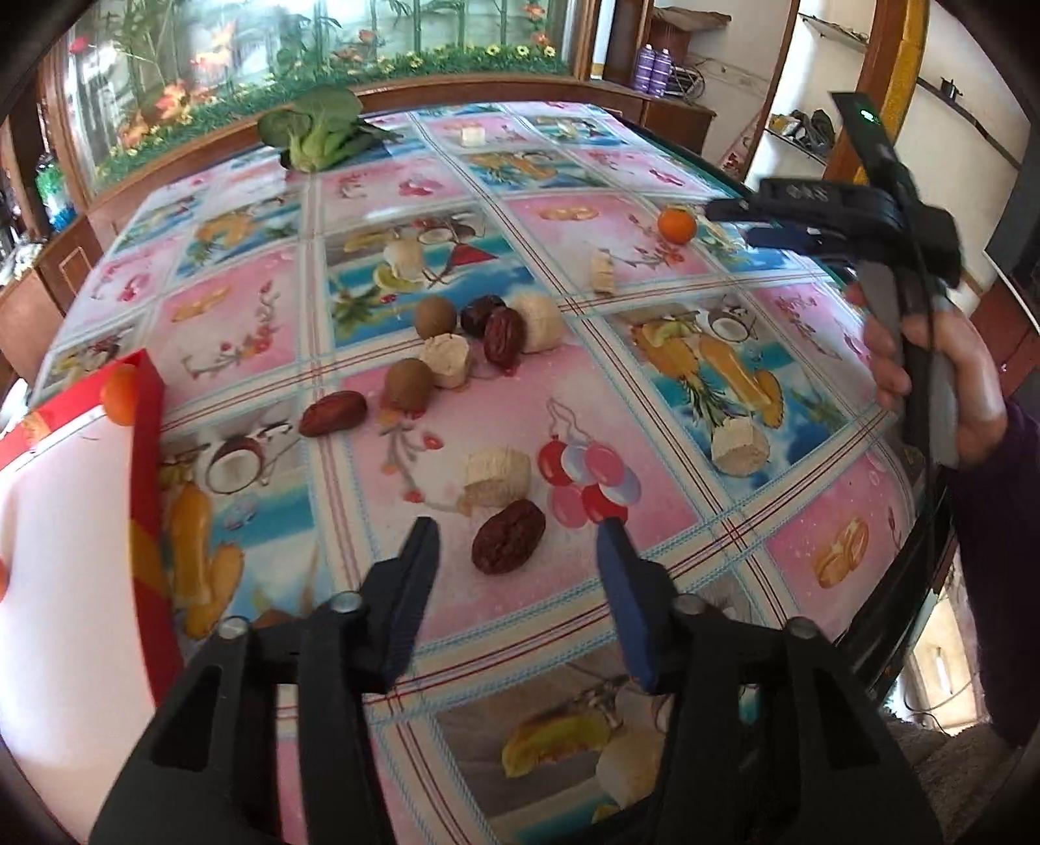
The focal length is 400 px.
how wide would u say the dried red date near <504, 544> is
1.9 centimeters
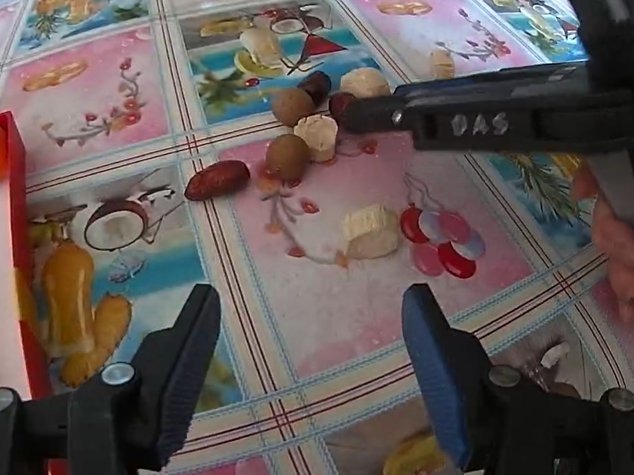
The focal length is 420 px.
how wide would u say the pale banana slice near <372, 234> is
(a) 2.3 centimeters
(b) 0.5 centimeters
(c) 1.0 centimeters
a
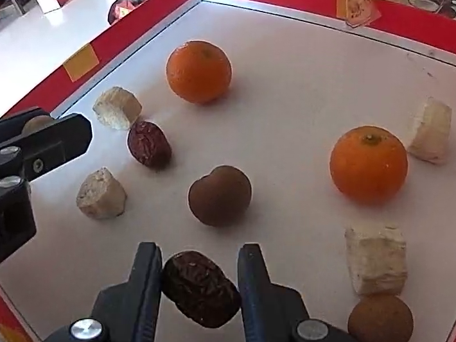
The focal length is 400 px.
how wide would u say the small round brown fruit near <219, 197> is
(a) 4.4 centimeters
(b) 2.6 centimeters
b
